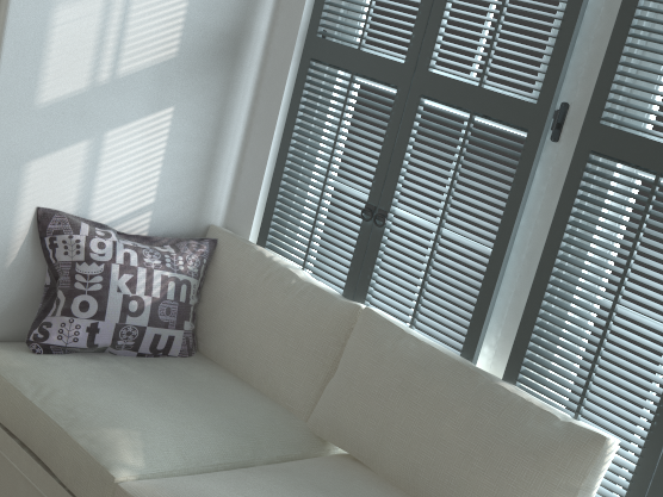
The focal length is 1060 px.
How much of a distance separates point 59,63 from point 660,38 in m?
1.45

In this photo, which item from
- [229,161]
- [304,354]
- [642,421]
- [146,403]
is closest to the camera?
[642,421]

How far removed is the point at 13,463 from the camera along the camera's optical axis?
2569mm

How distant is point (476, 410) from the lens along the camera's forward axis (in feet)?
7.75

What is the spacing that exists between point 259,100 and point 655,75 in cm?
126

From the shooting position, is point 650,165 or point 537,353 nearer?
point 650,165

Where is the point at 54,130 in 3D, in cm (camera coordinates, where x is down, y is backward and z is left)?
(-30, -276, 71)

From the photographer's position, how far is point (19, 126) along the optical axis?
2699 mm

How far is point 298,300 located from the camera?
9.29 ft

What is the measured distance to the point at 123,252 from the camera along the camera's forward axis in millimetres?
2859

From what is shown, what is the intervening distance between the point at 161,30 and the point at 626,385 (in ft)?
5.03

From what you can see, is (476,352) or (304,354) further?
(304,354)

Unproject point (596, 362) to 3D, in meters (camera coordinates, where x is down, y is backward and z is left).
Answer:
(0.25, -2.26, -0.58)

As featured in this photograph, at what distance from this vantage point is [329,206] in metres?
2.90

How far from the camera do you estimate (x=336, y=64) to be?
9.46 ft

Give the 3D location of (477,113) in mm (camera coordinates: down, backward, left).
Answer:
(-320, -2534, -349)

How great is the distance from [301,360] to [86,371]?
0.55 metres

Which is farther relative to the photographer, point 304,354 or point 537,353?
point 304,354

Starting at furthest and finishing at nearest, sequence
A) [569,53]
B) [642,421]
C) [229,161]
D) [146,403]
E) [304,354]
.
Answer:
[229,161], [304,354], [146,403], [569,53], [642,421]

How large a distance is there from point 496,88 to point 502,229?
1.19 feet

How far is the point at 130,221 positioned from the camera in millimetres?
3004

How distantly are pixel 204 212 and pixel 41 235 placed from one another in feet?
1.73

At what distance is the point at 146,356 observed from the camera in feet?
9.50
